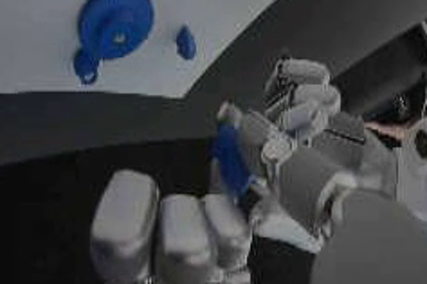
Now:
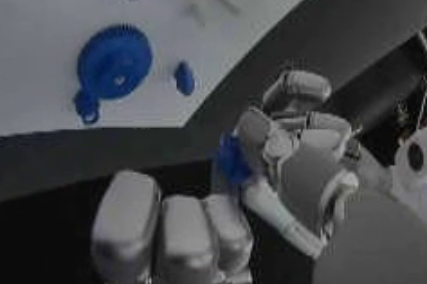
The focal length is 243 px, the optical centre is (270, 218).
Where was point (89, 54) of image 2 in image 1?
[90, 10]
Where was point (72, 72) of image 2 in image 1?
[72, 28]
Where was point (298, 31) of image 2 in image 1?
[302, 5]
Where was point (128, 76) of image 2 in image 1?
[129, 35]
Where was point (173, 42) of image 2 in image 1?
[176, 4]
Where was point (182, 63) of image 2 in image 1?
[184, 28]
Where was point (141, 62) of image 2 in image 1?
[142, 21]
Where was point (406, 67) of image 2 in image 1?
[408, 57]
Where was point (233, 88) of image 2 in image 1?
[234, 60]
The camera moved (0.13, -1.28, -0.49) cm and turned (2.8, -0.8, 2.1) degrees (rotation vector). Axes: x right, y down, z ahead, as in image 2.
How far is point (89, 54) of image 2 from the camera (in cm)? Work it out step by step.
Same point in image 1: (90, 10)
Lens distortion: too large to triangulate
Estimated depth ≈ 12.7 cm
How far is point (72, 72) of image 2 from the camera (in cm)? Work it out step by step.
Same point in image 1: (72, 28)
Lens distortion: too large to triangulate
Estimated depth ≈ 13.7 cm
